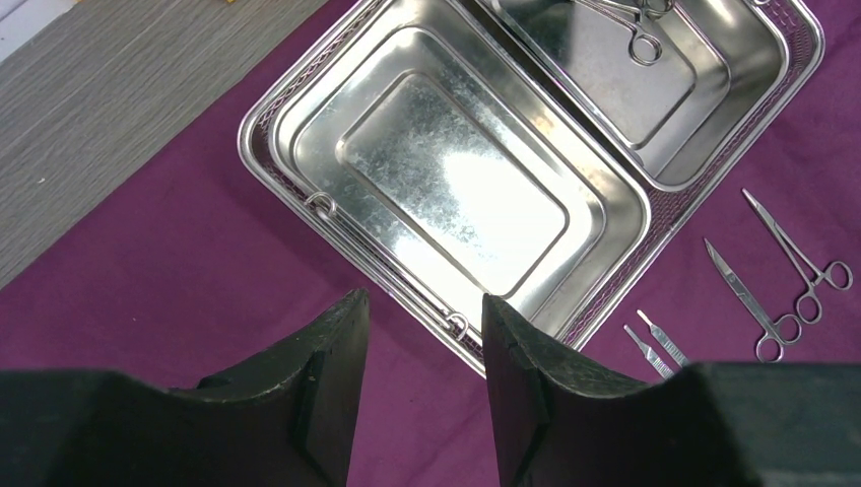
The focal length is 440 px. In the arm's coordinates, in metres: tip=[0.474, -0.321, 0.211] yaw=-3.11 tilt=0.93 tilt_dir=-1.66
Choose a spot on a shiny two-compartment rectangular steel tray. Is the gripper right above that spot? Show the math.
Shiny two-compartment rectangular steel tray: pixel (501, 169)
Going straight down, the gripper lands at: (395, 284)
Offset right in the image ≈ 0.087 m
Offset up in the image ≈ 0.084 m
Image right, in the arm's axes = (cos(yaw), sin(yaw)) = (cos(-3.11), sin(-3.11)) = (-1.000, -0.032)
Image up, in the arm's axes = (-sin(yaw), cos(yaw)) = (0.032, -1.000)
Move = offset right × image right + offset up × image up = 0.087 × (-1.000, -0.032) + 0.084 × (0.032, -1.000) = (-0.084, -0.087) m
Goal = tip + move = (0.474, -0.321) + (-0.084, -0.087) = (0.390, -0.408) m
Length of the move = √((-0.084)² + (-0.087)²) = 0.121 m
Lined up (within 0.02 m)? 0.121 ≥ 0.02, so no
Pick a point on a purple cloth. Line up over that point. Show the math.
Purple cloth: pixel (189, 274)
Going straight down, the gripper lands at: (395, 284)
Offset right in the image ≈ -0.140 m
Offset up in the image ≈ 0.005 m
Image right, in the arm's axes = (cos(yaw), sin(yaw)) = (cos(-3.11), sin(-3.11)) = (-1.000, -0.032)
Image up, in the arm's axes = (-sin(yaw), cos(yaw)) = (0.032, -1.000)
Move = offset right × image right + offset up × image up = -0.140 × (-1.000, -0.032) + 0.005 × (0.032, -1.000) = (0.140, -0.001) m
Goal = tip + move = (0.474, -0.321) + (0.140, -0.001) = (0.614, -0.322) m
Length of the move = √(0.140² + (-0.001)²) = 0.140 m
Lined up before the move (within 0.02 m)? 0.140 ≥ 0.02, so no
